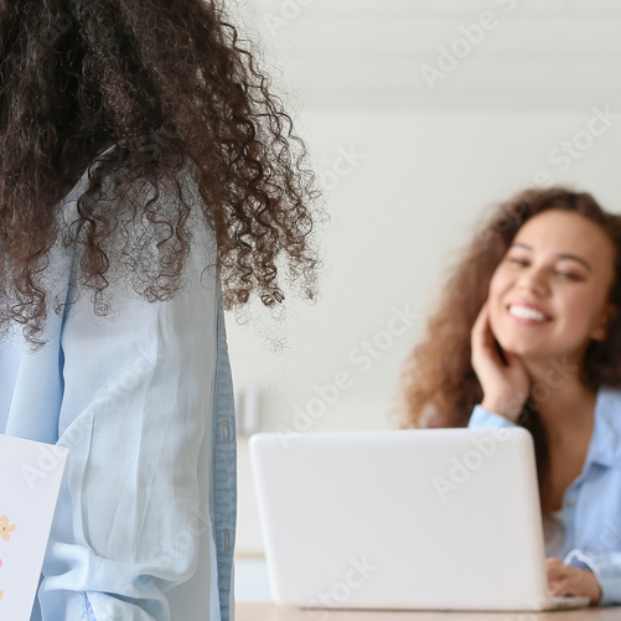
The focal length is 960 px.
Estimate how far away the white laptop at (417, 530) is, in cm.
104.6
